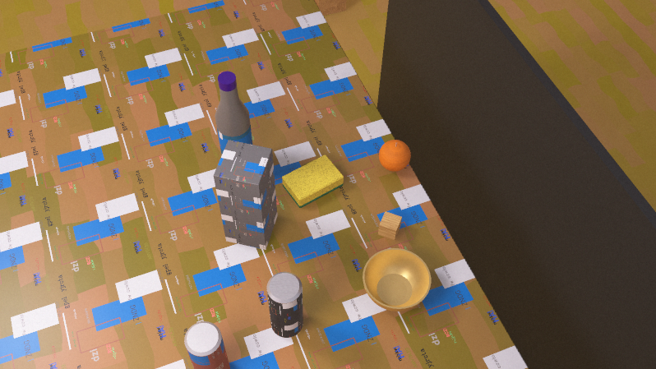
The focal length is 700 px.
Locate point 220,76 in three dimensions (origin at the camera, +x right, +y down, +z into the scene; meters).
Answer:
(-0.177, -0.178, 1.164)

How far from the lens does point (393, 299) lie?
1182 mm

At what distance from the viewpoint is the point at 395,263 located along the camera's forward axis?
1.206 meters

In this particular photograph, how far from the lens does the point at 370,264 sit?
3.882 ft

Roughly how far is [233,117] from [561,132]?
1.930 feet

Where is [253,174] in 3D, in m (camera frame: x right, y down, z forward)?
(-0.115, -0.015, 1.090)

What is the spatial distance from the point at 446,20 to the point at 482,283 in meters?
0.679

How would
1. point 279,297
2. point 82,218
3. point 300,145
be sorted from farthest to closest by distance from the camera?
point 300,145, point 82,218, point 279,297

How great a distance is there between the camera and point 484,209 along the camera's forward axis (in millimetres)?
1670

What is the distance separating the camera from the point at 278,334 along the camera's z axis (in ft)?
3.725

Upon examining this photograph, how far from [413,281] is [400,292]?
0.096 feet

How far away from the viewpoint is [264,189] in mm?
1124

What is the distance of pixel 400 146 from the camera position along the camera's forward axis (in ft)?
4.297

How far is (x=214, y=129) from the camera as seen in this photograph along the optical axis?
1398mm

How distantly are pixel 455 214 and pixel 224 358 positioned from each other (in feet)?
3.141

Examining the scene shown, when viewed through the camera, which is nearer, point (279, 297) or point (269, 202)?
point (279, 297)

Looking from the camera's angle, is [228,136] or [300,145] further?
[300,145]
